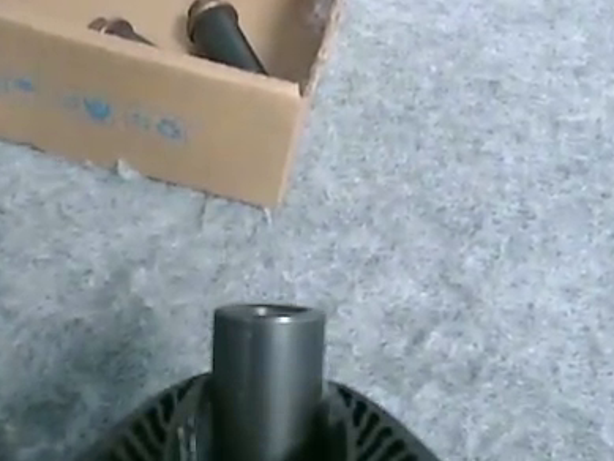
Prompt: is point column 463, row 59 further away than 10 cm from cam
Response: yes

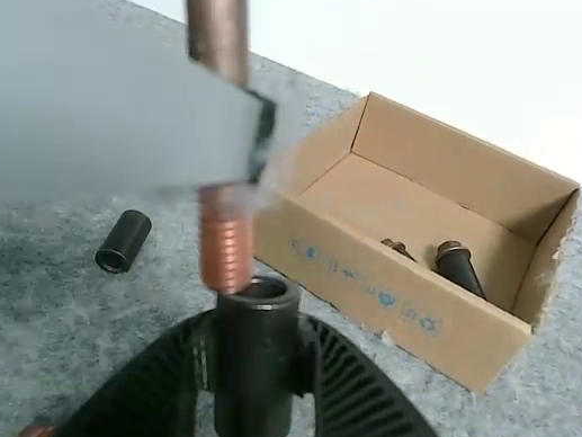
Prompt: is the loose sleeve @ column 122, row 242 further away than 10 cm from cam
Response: yes

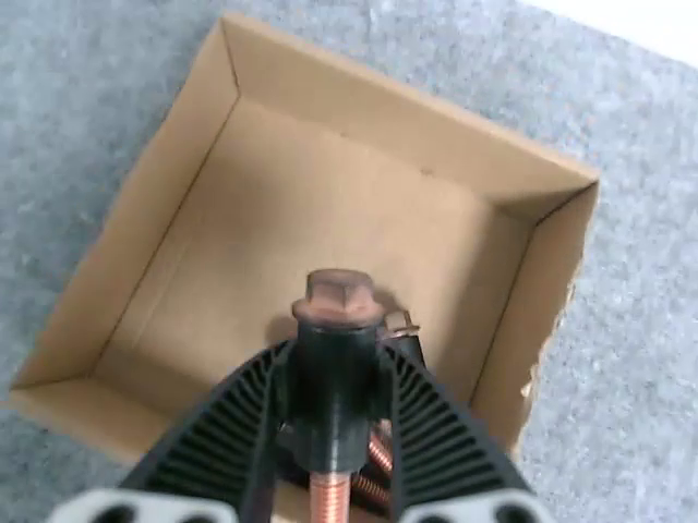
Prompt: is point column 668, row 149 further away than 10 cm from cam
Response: yes

